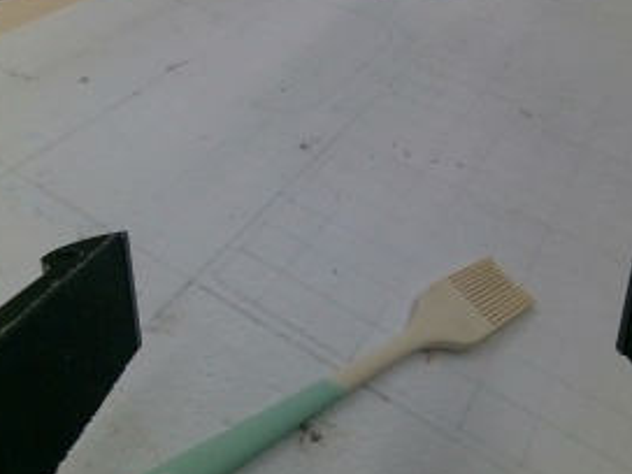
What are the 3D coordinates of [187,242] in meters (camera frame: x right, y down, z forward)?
(-0.061, 0.003, 0.239)

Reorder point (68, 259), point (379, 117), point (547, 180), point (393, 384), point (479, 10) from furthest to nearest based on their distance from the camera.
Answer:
point (479, 10) > point (379, 117) > point (547, 180) > point (393, 384) > point (68, 259)

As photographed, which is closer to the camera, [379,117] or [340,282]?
[340,282]

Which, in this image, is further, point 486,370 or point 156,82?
point 156,82

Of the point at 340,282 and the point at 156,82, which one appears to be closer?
the point at 340,282

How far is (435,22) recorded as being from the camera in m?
0.393

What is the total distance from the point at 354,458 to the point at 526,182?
0.582ft

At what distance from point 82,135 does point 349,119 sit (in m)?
0.155

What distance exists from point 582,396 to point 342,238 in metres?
0.120

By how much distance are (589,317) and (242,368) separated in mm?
150

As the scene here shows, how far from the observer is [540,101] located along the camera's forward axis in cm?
32.6

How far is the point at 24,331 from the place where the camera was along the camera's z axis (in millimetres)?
66

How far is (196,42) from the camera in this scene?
359 mm

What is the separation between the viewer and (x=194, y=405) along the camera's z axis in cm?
18.9

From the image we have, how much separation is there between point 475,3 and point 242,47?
0.680 ft

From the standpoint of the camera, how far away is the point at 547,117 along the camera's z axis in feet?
1.033

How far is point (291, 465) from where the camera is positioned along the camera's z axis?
176mm

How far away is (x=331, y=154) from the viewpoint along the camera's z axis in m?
0.283

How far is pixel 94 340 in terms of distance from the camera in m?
0.082

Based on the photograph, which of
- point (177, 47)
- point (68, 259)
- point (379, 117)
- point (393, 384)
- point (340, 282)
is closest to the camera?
point (68, 259)

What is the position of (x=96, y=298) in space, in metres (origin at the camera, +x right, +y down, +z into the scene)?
(-0.035, 0.010, 0.082)

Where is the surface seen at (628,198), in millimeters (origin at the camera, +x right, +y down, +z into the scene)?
(170, -21, 269)

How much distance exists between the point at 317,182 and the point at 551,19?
0.278 metres
